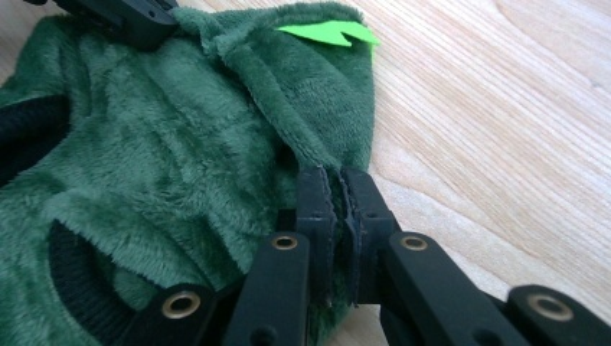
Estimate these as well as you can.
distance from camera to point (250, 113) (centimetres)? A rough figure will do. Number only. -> 10
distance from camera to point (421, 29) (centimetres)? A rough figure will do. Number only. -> 15
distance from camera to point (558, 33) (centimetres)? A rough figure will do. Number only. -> 14
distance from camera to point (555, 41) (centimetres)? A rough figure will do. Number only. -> 14
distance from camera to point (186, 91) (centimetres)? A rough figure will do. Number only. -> 11
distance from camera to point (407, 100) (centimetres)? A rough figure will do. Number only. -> 13
